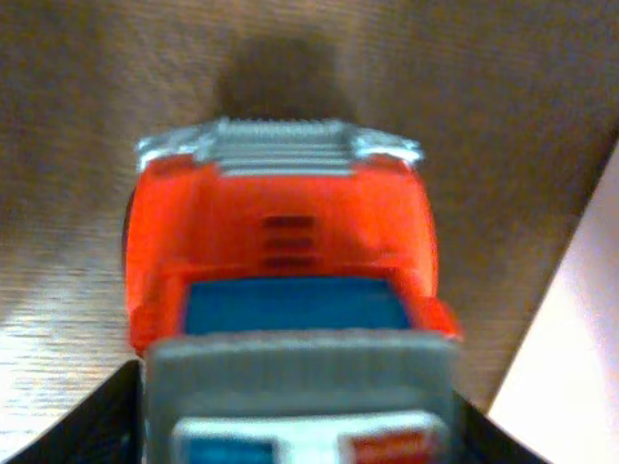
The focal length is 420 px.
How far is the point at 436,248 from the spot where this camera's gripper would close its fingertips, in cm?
6.6

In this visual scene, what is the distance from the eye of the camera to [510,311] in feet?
0.47

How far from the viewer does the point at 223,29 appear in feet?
0.34

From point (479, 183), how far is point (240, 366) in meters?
0.10

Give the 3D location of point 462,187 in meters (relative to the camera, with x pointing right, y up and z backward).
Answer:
(0.045, 0.013, -0.127)

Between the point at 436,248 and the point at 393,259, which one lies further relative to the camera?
the point at 436,248

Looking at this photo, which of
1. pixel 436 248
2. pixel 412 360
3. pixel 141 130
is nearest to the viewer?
pixel 412 360

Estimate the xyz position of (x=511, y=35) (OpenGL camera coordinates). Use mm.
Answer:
(54, 52, -115)

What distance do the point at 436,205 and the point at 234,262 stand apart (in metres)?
0.07

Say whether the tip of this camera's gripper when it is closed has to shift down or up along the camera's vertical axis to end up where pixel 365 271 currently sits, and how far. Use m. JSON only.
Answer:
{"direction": "up", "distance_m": 0.027}

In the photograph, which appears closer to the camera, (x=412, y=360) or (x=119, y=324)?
(x=412, y=360)

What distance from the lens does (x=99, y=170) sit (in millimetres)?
107

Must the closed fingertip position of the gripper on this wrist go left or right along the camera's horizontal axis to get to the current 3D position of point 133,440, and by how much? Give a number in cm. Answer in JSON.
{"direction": "left", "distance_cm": 2.5}

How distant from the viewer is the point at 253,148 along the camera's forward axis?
8.0cm

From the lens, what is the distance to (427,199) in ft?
0.41

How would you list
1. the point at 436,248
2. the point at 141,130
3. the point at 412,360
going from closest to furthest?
the point at 412,360, the point at 141,130, the point at 436,248

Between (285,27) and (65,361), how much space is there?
115mm

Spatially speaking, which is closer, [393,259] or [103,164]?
[393,259]

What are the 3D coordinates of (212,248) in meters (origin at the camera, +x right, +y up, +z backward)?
(-0.018, -0.003, -0.074)

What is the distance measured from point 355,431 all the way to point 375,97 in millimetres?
84

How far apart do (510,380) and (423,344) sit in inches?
4.07

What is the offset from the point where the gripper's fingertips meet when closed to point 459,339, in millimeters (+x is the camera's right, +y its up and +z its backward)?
(58, -2, -49)

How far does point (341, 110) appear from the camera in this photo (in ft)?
0.37

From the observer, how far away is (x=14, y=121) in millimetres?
99

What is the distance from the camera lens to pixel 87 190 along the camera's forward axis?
0.354 feet

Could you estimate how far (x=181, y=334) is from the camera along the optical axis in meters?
0.06

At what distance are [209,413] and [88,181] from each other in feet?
0.25
